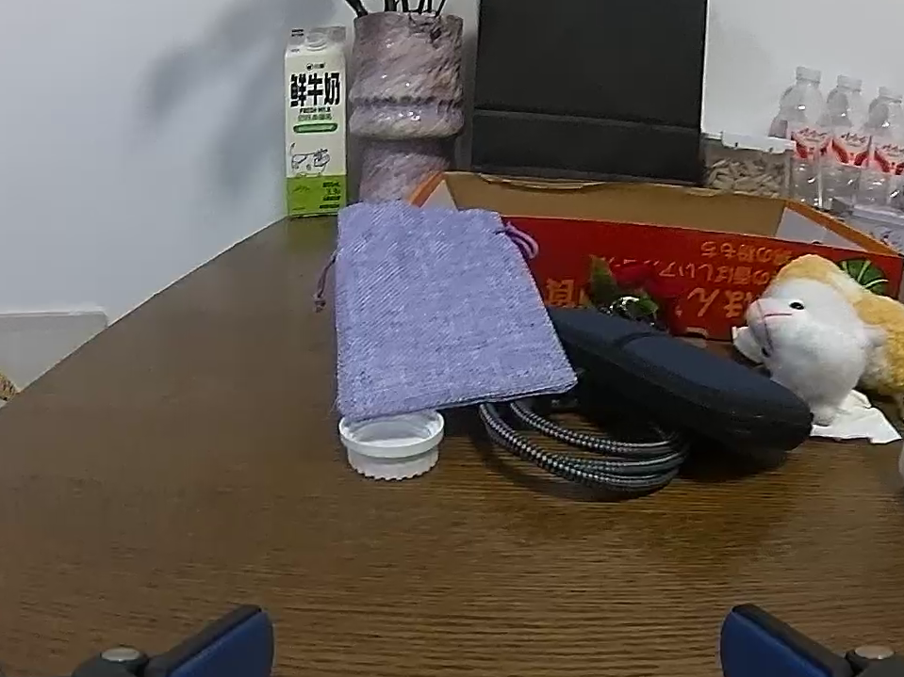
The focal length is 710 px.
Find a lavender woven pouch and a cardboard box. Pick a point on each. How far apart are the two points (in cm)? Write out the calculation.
Lavender woven pouch: at (443, 319), depth ≈ 31.2 cm
Cardboard box: at (704, 251), depth ≈ 40.1 cm
Gap in the image plane ≈ 16.0 cm
Depth gap = 40.1 - 31.2 = 8.9 cm
Total distance = sqrt(gap in the image plane^2 + depth gap^2) = sqrt(16.0^2 + 8.9^2) = 18.3 cm
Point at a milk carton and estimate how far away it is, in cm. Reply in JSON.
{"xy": [317, 52], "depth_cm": 71.1}
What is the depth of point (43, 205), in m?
0.90
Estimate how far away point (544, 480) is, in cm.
27.3
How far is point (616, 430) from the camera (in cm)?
31.1
